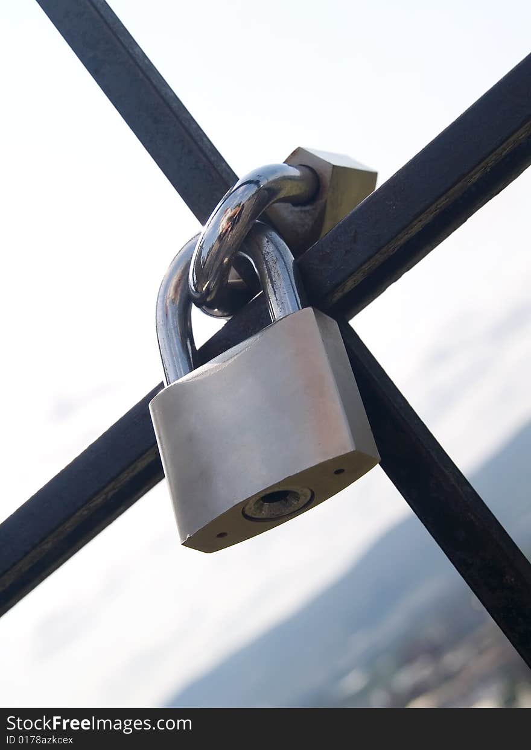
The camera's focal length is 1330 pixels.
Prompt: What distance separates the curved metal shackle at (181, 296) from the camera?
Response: Around 310 mm

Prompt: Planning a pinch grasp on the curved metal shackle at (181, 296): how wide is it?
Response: Around 36 mm

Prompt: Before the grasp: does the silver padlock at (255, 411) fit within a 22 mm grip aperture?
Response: No

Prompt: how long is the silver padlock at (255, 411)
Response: Around 65 mm

